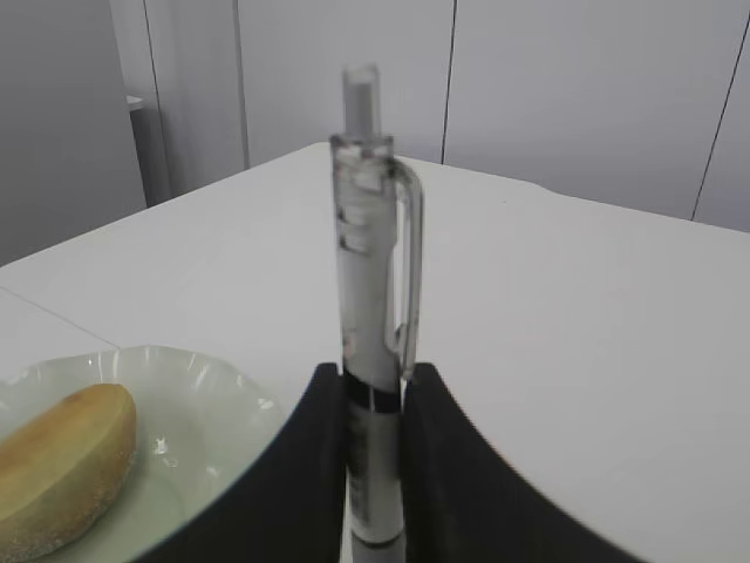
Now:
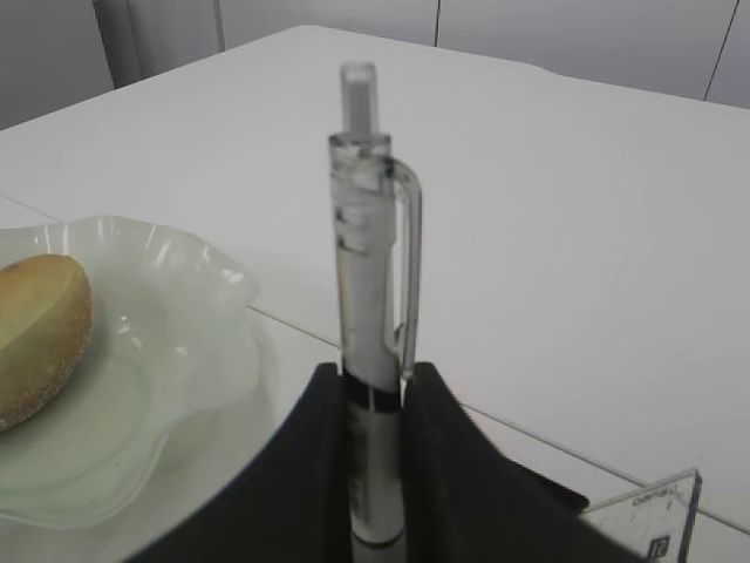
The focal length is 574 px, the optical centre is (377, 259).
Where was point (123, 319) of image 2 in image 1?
[162, 441]
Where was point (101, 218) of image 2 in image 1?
[148, 347]
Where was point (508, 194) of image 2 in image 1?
[510, 315]
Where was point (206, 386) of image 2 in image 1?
hidden
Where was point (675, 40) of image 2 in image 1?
[662, 165]
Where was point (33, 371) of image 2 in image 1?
[87, 494]
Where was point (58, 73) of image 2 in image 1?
[94, 181]
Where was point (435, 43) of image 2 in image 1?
[442, 162]
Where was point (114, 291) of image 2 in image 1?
[154, 413]
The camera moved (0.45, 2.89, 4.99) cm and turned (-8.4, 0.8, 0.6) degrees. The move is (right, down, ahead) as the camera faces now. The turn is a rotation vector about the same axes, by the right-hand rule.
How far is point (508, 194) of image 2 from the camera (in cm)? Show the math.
Match in image 1: (510, 315)
Lens distortion: small
Without the rotation = (510, 315) rotated by (8.4, -0.8, -0.6) degrees = (501, 229)
Parallax in y = 229 - 194 = 35 px
Pixels from centre = 229 - 259 = -30 px
Depth = (focal length · move down - pixels from centre · move ahead) / parallax = (574 · 2.89 - (-30) · 4.99) / 35 = (1658.86 - (-149.7)) / 35 = 1808.56 / 35 = 51.7 cm
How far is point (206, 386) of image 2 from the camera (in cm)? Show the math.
Match in image 1: hidden, so can't triangulate
Depth by eye ≈ 30.8 cm
